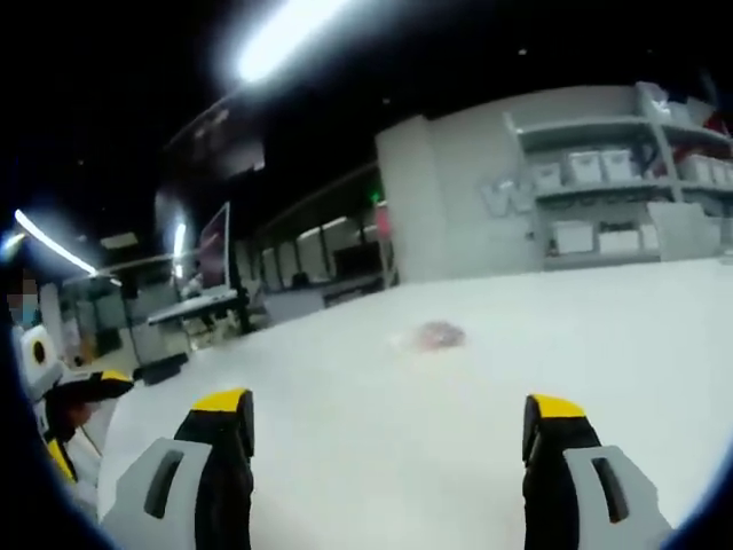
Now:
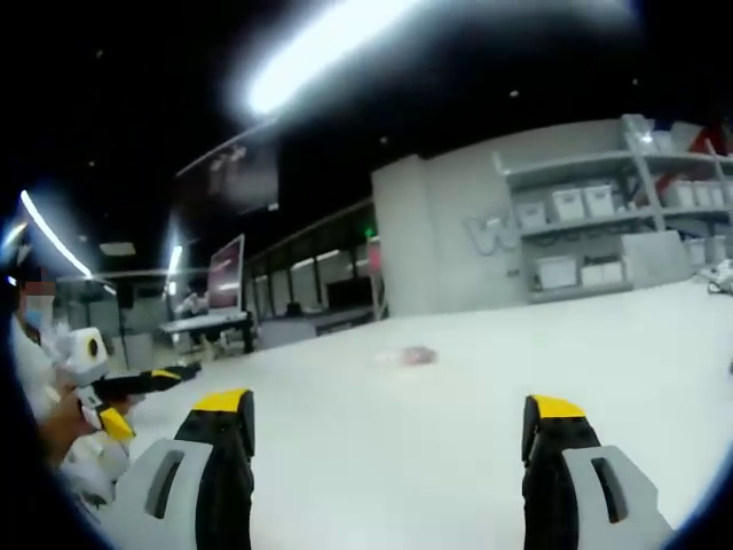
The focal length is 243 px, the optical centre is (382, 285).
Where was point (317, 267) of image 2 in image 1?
[324, 236]
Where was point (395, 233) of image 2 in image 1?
[403, 196]
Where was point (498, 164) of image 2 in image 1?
[510, 123]
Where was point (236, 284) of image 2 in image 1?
[224, 260]
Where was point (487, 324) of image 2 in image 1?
[513, 293]
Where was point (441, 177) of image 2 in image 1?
[449, 137]
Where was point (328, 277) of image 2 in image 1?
[335, 245]
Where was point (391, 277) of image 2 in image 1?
[400, 242]
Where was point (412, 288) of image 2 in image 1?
[423, 252]
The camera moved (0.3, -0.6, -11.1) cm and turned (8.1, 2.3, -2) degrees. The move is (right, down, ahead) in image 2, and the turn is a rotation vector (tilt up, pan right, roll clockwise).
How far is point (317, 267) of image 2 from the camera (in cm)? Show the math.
Match in image 1: (324, 236)
Lens distortion: small
With the camera's turn undone = (324, 236) rotated by (-8.1, -2.3, 2) degrees = (316, 269)
Shift in y = 269 - 267 = 2 px, too small to triangulate
Estimated depth ≈ 423.7 cm
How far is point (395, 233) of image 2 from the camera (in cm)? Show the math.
Match in image 1: (403, 196)
Lens distortion: small
With the camera's turn undone = (403, 196) rotated by (-8.1, -2.3, 2) degrees = (395, 234)
Shift in y = 234 - 233 = 1 px, too small to triangulate
Estimated depth ≈ 296.6 cm
